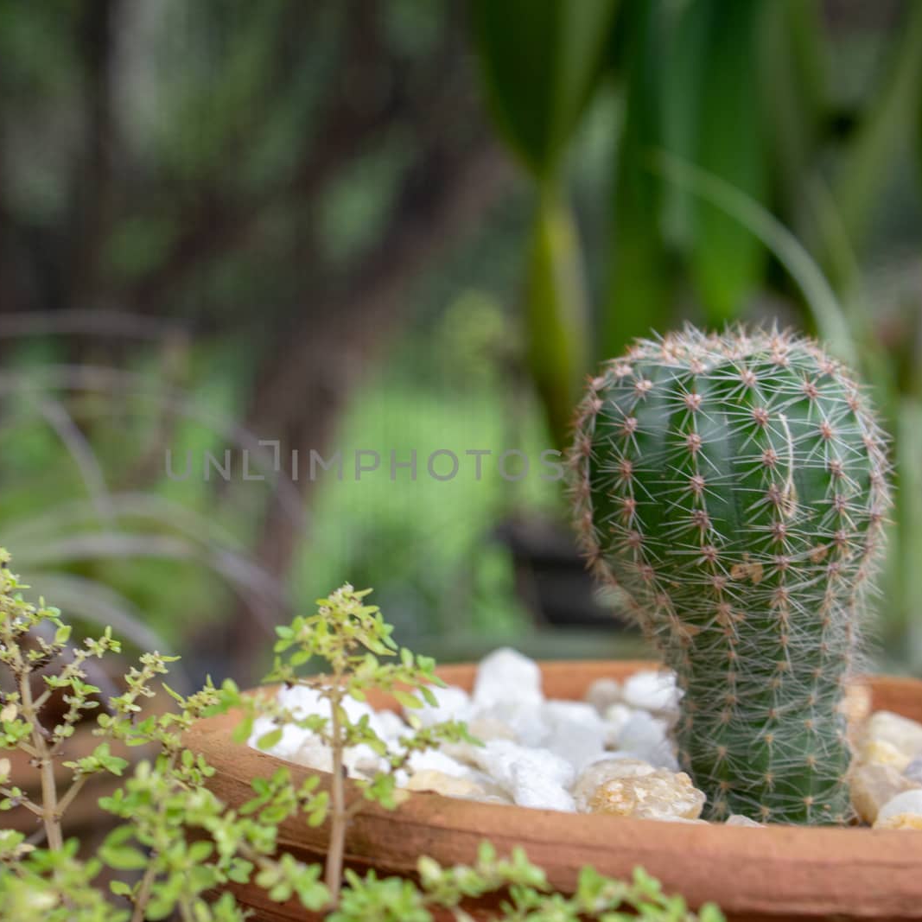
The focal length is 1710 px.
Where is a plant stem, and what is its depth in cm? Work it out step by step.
Position in the image: (338, 797)
Edges: (335, 905), (338, 675)
Size in the image = √((338 - 335)² + (905 - 675)²) = 230 px
Physical size ≈ 4.1 cm
Depth = focal length × physical size / size in the image = 1710 × 4.1 / 230 = 30.5 cm
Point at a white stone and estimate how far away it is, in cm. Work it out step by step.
Position in the image: (649, 797)
Edges: (587, 798), (706, 797)
Size in the image = √((706 - 587)² + (798 - 797)²) = 119 px
Physical size ≈ 2.4 cm
Depth = focal length × physical size / size in the image = 1710 × 2.4 / 119 = 34.5 cm
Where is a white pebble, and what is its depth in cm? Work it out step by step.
Position in the image: (522, 765)
Edges: (473, 753), (572, 773)
Size in the image = √((572 - 473)² + (773 - 753)²) = 101 px
Physical size ≈ 2.2 cm
Depth = focal length × physical size / size in the image = 1710 × 2.2 / 101 = 37.2 cm
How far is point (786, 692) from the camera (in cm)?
37.8
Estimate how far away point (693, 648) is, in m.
0.38
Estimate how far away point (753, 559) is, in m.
0.36
